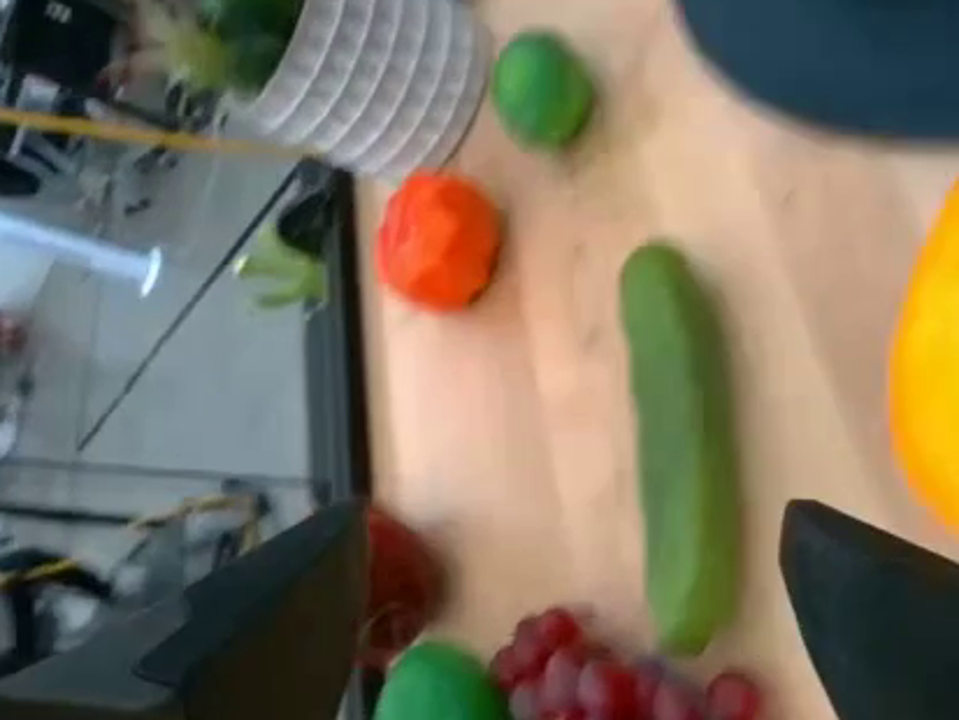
Question: please estimate depth for the cucumber at (672, 326)
Reply in plain English.
Answer: It's about 29.1 cm away.

Question: On which side, left or right, of the fingers is the cucumber at (672, 326)? Reply in plain English.
Answer: I'd say right.

